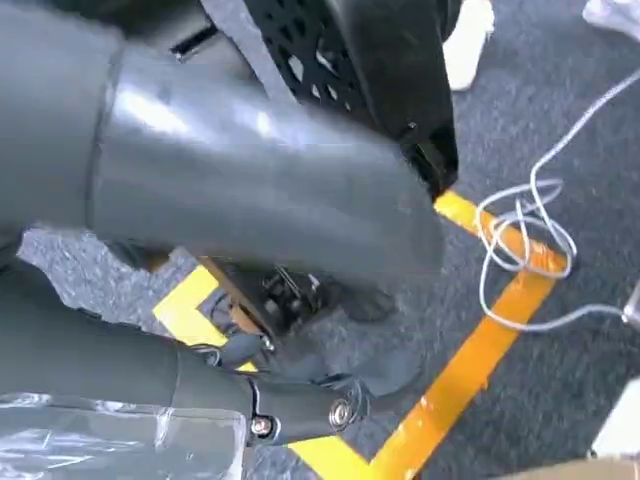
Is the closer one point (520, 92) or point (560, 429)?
point (560, 429)

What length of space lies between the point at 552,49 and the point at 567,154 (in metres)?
0.271

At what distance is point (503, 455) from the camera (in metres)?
0.597

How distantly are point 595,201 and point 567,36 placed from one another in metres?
0.407

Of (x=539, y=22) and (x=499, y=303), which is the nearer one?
(x=499, y=303)

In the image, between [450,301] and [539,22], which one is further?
[539,22]

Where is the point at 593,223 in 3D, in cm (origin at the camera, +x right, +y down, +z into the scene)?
(46.1, -2.8, 73.2)

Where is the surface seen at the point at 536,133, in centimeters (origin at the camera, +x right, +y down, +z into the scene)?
(40.6, -20.0, 81.7)

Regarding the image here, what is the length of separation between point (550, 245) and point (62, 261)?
0.846 metres

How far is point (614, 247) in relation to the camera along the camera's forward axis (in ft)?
2.341

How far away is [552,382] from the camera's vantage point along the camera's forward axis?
2.105ft

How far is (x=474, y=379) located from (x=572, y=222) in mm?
325

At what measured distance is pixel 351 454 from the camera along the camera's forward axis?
59.5cm

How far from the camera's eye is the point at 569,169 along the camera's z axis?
0.780 meters

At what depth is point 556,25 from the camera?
3.076 feet

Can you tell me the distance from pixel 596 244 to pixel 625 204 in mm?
101

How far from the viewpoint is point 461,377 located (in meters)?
0.634

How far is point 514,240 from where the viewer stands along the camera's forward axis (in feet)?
2.375

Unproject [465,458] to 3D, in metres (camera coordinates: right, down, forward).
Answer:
(0.198, 0.298, 0.587)

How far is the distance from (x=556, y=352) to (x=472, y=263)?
0.592 feet

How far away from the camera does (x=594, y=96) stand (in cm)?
84.6
